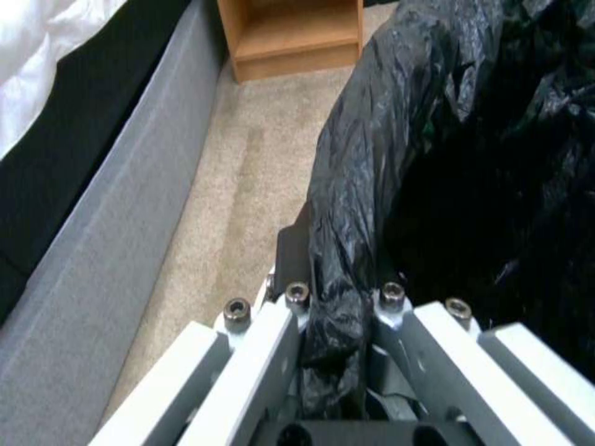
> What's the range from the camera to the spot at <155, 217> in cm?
approximately 61.0 centimeters
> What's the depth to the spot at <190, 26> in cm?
approximately 82.0 centimeters
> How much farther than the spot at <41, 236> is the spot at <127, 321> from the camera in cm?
approximately 11.1 centimeters
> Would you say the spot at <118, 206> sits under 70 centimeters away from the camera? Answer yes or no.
yes
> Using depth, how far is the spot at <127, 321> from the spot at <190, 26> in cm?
approximately 60.5 centimeters
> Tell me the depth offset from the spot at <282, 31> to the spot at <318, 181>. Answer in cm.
approximately -86.6 centimeters
